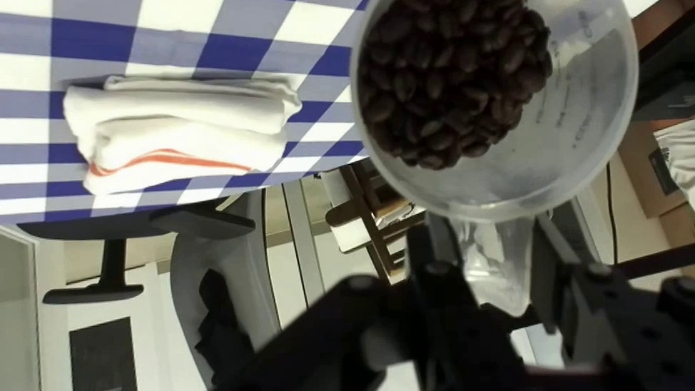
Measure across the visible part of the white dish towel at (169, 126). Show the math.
Real span: about 15.7 cm
Opposite edges: (78, 139), (300, 108)
Apparent span = sqrt((300 - 78)^2 + (139 - 108)^2) = 224 px
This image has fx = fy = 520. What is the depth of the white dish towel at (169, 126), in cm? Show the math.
Distance from the camera = focal length * real span / apparent span = 520 * 15.7 / 224 = 36.4 cm
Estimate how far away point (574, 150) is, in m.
0.181
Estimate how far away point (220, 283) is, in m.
1.272
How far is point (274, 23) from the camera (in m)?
0.329
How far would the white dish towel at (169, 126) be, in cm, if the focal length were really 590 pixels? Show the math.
Distance from the camera = focal length * real span / apparent span = 590 * 15.7 / 224 = 41.4 cm
